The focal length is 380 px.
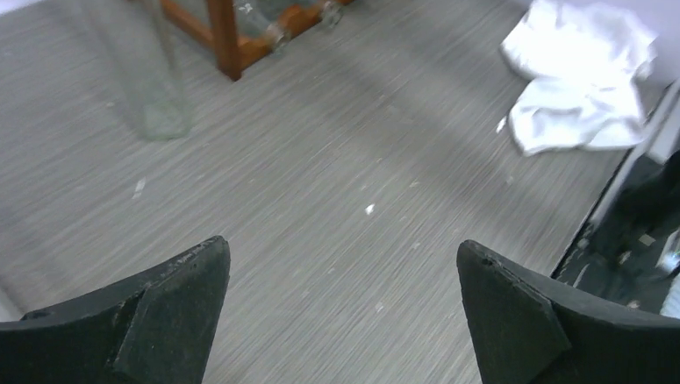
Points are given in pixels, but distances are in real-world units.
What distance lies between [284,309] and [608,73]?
1.912 feet

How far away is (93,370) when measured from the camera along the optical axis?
0.231ft

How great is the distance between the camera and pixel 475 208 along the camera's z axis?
0.430m

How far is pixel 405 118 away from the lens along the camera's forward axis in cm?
48.5

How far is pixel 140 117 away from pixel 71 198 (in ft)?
0.378

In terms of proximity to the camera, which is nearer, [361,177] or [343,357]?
[343,357]

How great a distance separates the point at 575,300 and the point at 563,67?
59.6 cm

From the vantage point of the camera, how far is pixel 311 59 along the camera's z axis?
51.9 cm

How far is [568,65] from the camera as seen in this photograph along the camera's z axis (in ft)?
1.856

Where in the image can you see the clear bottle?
(161, 94)

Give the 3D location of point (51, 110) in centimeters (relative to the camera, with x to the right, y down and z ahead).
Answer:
(-32.0, -9.1, 42.6)

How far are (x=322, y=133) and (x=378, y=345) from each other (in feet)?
0.807

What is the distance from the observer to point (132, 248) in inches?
14.08

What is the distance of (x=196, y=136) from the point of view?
43.2 centimetres

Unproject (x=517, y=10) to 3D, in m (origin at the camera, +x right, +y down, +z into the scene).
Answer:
(0.306, -0.314, 0.650)

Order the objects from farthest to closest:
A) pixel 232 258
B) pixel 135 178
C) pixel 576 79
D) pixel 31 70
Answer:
pixel 576 79 > pixel 31 70 > pixel 135 178 > pixel 232 258

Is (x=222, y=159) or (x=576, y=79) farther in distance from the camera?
(x=576, y=79)

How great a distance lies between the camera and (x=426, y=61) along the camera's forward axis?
547 millimetres
